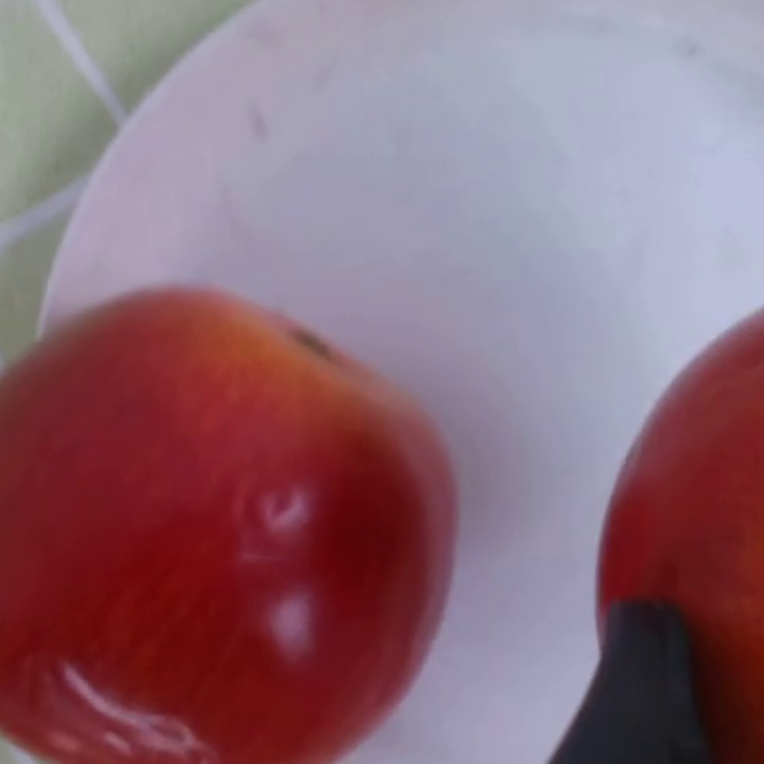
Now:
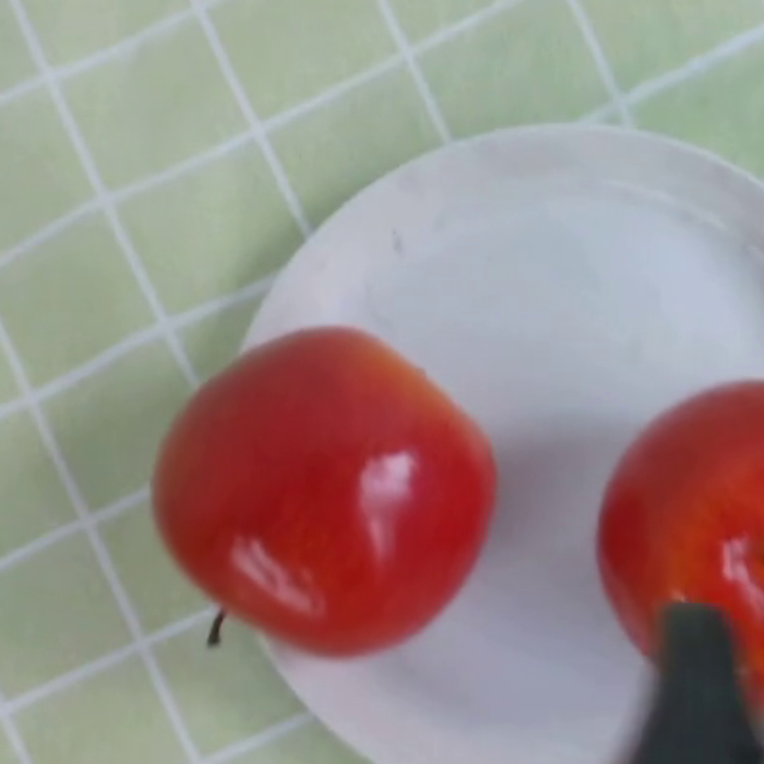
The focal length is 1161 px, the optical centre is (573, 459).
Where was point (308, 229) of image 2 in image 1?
[120, 112]
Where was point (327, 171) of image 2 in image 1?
[135, 16]
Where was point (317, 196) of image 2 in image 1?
[127, 55]
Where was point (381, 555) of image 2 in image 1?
[282, 668]
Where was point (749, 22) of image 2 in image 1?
out of view
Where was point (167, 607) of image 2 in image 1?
hidden
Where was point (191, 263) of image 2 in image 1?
out of view
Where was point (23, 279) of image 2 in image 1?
out of view
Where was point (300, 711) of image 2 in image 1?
out of view
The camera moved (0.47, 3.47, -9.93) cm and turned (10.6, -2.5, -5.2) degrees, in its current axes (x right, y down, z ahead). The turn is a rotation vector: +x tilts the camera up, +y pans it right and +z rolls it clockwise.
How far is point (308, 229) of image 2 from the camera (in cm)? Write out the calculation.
Match in image 1: (120, 112)
Lens distortion: small
Corrected for the turn = (120, 112) rotated by (-10.6, 2.5, 5.2) degrees = (216, 305)
Shift in x = 216 - 308 = -92 px
Pixels from centre = 216 - 573 = -357 px
Depth = (focal length * move right - pixels from centre * move ahead) / shift = (1161 * 0.47 - (-357) * (-9.93)) / (-92) = (545.67 - 3545.01) / (-92) = -2999.34 / (-92) = 32.6 cm
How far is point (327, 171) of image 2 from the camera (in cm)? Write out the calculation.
Match in image 1: (135, 16)
Lens distortion: small
Corrected for the turn = (135, 16) rotated by (-10.6, 2.5, 5.2) degrees = (243, 220)
Shift in x = 243 - 327 = -84 px
Pixels from centre = 243 - 573 = -330 px
Depth = (focal length * move right - pixels from centre * move ahead) / shift = (1161 * 0.47 - (-330) * (-9.93)) / (-84) = (545.67 - 3276.9) / (-84) = -2731.23 / (-84) = 32.5 cm
